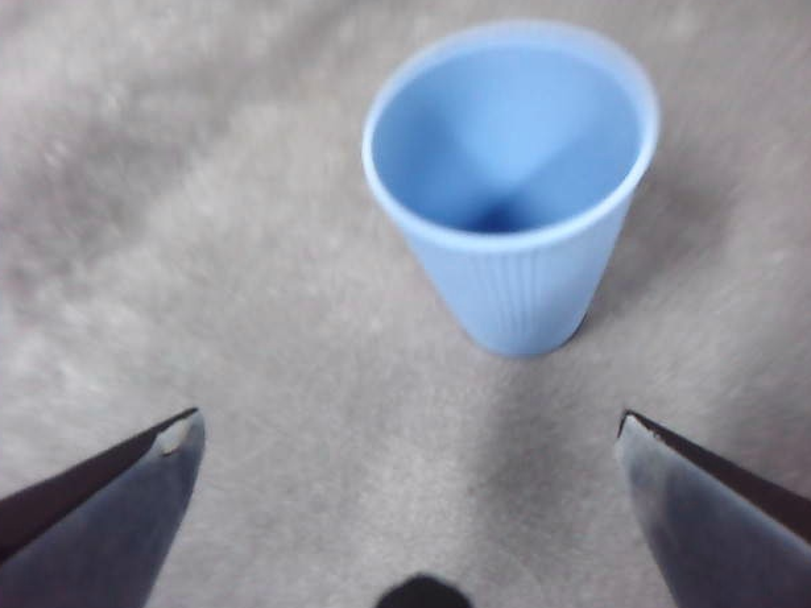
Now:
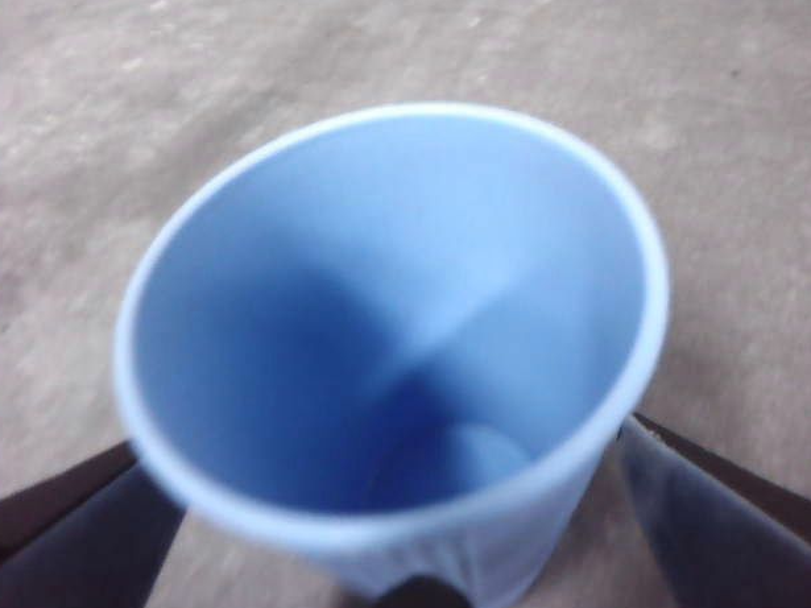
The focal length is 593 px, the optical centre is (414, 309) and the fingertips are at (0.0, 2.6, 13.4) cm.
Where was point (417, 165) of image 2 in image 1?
[512, 69]
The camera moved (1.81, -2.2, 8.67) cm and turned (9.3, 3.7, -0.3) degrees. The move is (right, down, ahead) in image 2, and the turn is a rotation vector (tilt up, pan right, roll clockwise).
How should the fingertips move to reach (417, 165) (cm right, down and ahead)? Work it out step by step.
In image 1: (512, 69)
Lens distortion: small
Without the rotation = (512, 69) rotated by (-9.3, -3.7, 0.3) degrees = (470, 177)
Disparity in x = 470 - 417 = 53 px
Pixels from centre = 470 - 414 = 56 px
Depth = (focal length × move right - pixels from centre × move ahead) / disparity = (593 × 1.81 - 56 × 8.67) / 53 = (1073.33 - 485.52) / 53 = 587.81 / 53 = 11.1 cm
Right of the camera = (x - centre x) × depth / focal length = (417 - 414) × 11.1 / 593 = 0.1 cm
Down from the camera = (y - centre y) × depth / focal length = (165 - 309) × 11.1 / 593 = -2.7 cm
Offset = (right, down, depth) - fingertips = (0.1, -2.7, 11.1) - (0.0, 2.6, 13.4) = (0.1, -5.3, -2.3) cm
Would closing now pinch that exact spot? no
